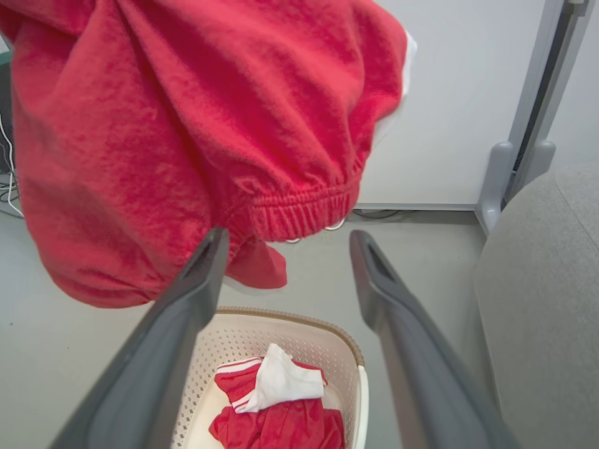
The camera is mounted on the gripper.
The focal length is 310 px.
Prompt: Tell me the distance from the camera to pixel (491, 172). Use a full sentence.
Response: The camera's distance to pixel (491, 172) comes out to 68.0 cm.

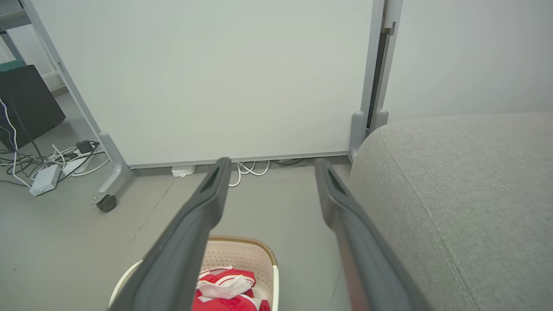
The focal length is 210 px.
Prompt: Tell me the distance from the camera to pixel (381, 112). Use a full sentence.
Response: The camera's distance to pixel (381, 112) comes out to 70.4 cm.

